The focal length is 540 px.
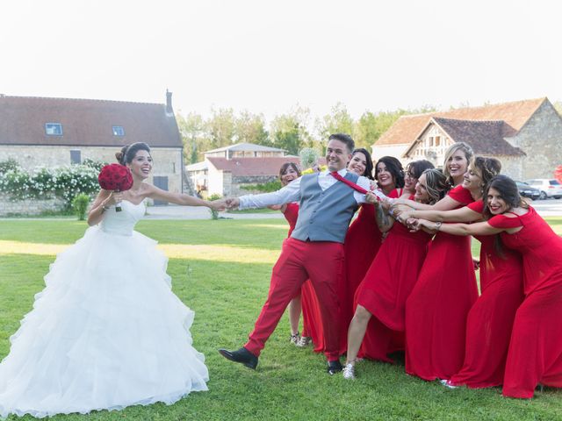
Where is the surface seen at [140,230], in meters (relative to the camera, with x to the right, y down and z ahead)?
(-5.51, 0.78, 21.41)

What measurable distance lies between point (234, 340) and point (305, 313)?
92cm

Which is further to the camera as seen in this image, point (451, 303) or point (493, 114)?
point (493, 114)

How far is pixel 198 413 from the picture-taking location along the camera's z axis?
14.7ft

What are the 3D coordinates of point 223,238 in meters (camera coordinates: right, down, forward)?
(-1.98, 0.95, 18.72)

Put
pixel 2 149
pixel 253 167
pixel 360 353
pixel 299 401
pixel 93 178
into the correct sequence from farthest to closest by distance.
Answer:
1. pixel 253 167
2. pixel 2 149
3. pixel 93 178
4. pixel 360 353
5. pixel 299 401

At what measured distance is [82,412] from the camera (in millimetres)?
4387

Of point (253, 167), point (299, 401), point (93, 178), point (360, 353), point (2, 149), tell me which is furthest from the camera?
point (253, 167)

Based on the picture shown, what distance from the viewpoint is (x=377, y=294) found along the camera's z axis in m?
5.32

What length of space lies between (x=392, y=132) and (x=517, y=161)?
14483mm

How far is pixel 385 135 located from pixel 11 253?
51.9 m

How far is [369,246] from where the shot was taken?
5.96 metres

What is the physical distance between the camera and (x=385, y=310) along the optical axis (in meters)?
5.30

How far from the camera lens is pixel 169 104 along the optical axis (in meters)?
51.8

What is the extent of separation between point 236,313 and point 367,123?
215ft

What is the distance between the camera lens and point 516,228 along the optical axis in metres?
4.68

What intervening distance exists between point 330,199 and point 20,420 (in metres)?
3.30

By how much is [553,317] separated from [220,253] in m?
10.7

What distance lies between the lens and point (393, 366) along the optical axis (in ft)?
18.6

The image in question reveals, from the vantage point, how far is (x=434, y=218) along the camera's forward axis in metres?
5.15

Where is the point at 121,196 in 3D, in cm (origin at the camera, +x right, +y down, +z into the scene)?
(-144, -13, 492)

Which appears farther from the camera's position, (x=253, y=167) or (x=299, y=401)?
(x=253, y=167)

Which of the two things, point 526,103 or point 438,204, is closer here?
point 438,204
